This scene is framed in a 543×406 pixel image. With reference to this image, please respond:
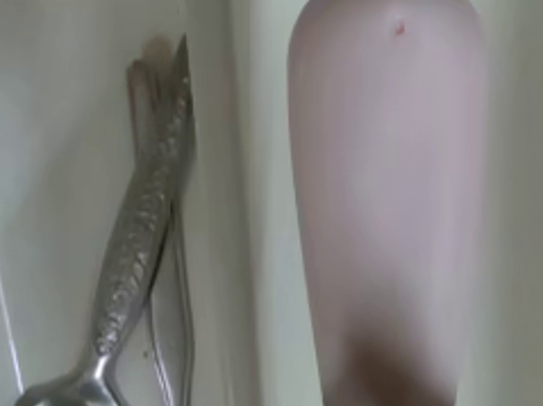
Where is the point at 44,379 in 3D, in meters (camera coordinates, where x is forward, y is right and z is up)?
(0.196, -0.056, -0.044)

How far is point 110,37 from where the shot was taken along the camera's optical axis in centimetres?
16.3

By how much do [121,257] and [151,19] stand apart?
0.056 meters

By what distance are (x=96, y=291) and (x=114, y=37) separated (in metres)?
0.060

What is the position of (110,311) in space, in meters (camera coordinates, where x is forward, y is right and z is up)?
(0.185, -0.038, -0.026)

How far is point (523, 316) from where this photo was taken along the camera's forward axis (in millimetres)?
167

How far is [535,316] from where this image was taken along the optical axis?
166mm

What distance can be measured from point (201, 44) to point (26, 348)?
106mm

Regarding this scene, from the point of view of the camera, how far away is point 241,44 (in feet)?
0.414

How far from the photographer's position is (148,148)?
16.9 centimetres

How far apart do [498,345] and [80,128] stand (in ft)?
0.355

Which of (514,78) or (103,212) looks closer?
(514,78)

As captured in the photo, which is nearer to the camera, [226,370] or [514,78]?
[514,78]

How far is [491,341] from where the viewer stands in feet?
0.563

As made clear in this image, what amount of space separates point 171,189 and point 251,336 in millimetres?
40

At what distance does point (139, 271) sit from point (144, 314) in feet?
0.039

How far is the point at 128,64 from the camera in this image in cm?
16.4

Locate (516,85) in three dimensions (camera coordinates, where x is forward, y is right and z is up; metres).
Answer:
(0.151, 0.052, 0.025)

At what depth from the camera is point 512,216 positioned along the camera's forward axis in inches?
6.32

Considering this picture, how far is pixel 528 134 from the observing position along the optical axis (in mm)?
153

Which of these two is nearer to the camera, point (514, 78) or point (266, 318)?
point (514, 78)
